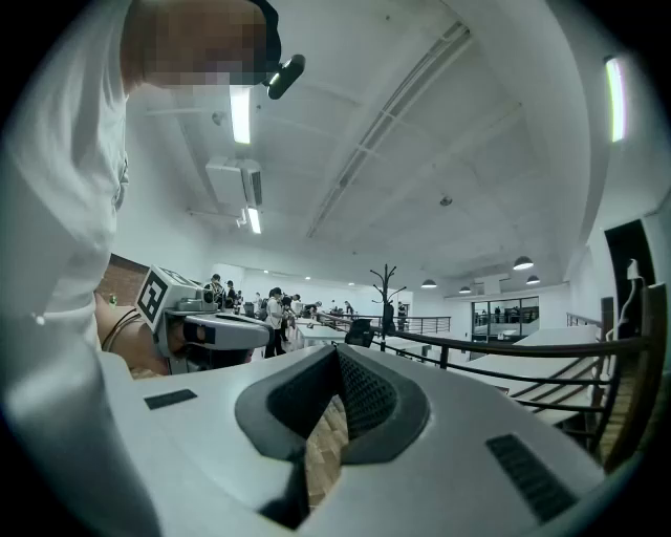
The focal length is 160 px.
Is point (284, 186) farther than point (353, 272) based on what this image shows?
No

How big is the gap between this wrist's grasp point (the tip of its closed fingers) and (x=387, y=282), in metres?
1.620

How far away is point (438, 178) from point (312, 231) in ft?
11.491

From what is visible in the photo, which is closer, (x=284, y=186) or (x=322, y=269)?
(x=284, y=186)

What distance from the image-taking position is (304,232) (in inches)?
194.33

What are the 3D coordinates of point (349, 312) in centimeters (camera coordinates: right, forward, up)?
(47.5, 583.1, -163.5)

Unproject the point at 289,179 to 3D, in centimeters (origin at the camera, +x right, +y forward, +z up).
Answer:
(-90.9, 277.7, 171.4)

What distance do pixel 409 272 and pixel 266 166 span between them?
18.685ft

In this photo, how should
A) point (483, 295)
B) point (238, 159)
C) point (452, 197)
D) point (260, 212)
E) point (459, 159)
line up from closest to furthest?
point (238, 159), point (459, 159), point (452, 197), point (260, 212), point (483, 295)

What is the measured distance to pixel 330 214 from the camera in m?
4.004

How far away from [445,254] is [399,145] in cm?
477.9

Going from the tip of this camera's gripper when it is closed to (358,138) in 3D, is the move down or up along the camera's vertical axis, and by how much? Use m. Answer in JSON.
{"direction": "up", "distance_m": 1.862}

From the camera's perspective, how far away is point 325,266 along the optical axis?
5289 millimetres

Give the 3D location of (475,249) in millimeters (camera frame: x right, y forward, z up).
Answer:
(4866, 4534, 682)

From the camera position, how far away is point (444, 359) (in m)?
1.215

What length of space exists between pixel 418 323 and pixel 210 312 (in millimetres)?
7111

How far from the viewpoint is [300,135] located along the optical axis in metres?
1.865

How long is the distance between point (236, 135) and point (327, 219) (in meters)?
3.078

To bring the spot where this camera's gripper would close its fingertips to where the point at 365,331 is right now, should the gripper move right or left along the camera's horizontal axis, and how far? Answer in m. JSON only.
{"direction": "right", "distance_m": 0.352}

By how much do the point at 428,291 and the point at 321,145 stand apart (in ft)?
20.792

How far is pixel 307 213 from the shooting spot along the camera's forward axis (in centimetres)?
393.1

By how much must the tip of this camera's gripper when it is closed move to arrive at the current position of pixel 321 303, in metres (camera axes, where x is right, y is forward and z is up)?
(-0.553, 5.498, -1.209)

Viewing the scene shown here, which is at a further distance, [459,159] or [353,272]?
[353,272]

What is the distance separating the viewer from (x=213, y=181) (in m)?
1.873

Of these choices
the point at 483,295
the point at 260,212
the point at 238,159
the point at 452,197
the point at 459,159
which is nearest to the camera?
the point at 238,159

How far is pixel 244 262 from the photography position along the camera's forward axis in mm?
4601

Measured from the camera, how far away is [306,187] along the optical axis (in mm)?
2987
